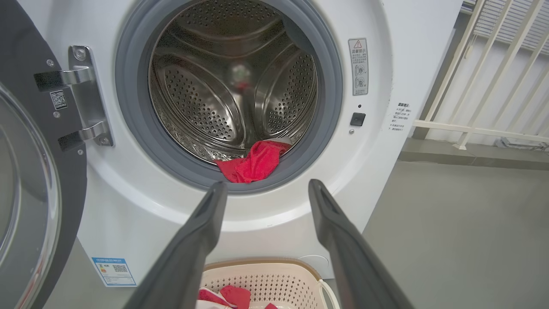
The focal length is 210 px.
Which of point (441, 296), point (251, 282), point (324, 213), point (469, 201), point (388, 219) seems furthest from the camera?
point (469, 201)

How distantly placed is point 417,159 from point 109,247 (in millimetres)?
1598

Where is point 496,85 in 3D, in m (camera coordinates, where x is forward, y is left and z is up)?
(1.280, -1.430, 0.516)

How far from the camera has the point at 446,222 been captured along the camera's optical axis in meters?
0.866

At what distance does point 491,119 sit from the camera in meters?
1.442

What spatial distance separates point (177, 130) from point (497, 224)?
1362 mm

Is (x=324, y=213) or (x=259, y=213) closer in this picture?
(x=324, y=213)

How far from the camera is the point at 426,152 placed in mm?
1366

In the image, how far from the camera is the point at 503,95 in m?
1.354

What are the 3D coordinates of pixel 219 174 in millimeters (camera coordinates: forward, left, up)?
(399, 104, -18)

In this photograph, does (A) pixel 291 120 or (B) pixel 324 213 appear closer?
(B) pixel 324 213

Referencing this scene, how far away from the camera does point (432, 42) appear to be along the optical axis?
282 mm

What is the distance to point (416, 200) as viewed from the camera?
978mm

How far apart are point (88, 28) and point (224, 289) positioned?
49.4 cm

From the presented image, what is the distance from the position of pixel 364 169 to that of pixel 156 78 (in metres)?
0.601

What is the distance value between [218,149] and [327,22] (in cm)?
52.3

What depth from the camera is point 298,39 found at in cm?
32.0

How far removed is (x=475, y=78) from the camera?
1.268 meters

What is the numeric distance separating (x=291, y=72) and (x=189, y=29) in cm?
29.7

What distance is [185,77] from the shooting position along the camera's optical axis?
1.987 feet

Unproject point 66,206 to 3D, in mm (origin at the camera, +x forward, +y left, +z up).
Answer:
(251, 259, -52)

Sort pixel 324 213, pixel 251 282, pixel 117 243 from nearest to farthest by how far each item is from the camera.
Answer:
pixel 324 213 → pixel 117 243 → pixel 251 282

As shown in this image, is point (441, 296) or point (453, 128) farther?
point (453, 128)
